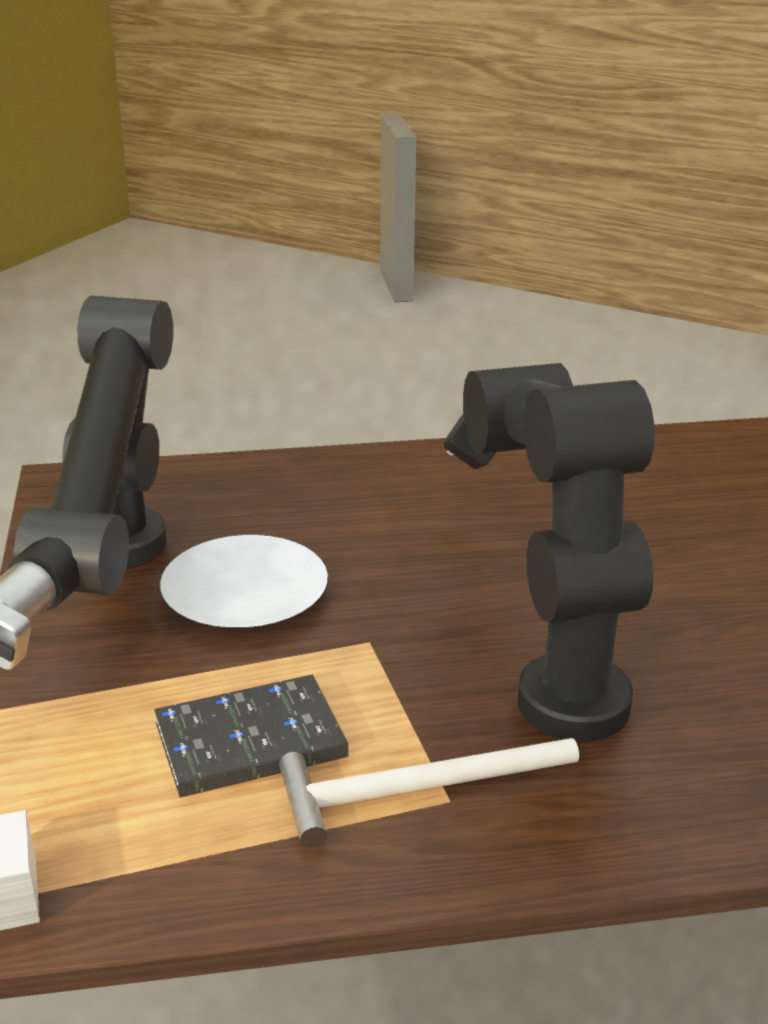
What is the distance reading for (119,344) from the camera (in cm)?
154.2

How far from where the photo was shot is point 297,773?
1.25 metres

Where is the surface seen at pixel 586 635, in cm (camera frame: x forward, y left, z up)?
(129.3, -21.1, -12.9)

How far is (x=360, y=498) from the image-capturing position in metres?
1.79

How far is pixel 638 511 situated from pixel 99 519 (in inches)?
31.04

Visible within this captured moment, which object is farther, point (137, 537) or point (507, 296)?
point (507, 296)

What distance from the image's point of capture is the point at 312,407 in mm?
3647

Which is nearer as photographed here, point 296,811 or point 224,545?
point 296,811

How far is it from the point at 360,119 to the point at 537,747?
3.63 meters

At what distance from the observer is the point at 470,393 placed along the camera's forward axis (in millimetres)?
1411

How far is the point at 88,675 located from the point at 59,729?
0.316 feet

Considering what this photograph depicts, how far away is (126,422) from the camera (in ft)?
4.86

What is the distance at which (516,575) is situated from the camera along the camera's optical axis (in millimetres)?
1617

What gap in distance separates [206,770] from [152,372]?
273.4 cm

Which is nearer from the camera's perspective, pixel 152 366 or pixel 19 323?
pixel 152 366

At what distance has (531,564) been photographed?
1312mm

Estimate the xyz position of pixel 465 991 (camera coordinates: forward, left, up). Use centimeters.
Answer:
(189.0, -12.4, -73.1)
